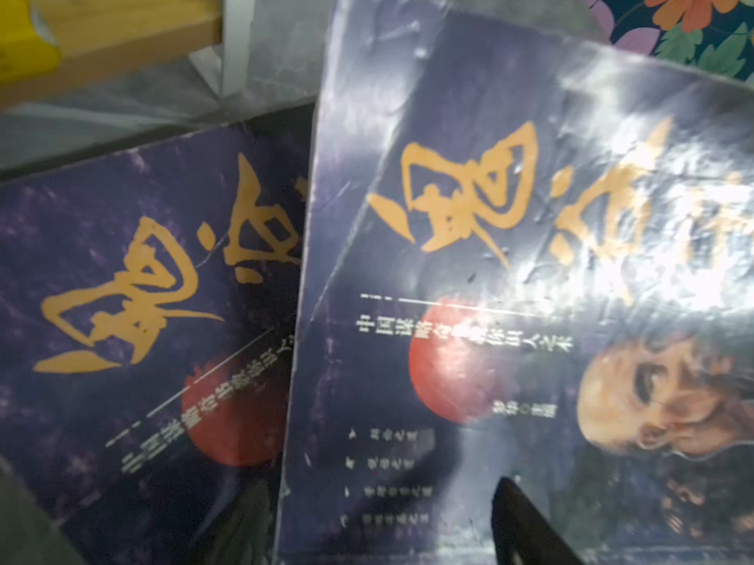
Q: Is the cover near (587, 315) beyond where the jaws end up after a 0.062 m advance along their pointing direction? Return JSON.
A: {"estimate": false}
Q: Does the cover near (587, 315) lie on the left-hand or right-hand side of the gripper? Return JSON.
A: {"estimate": "right"}
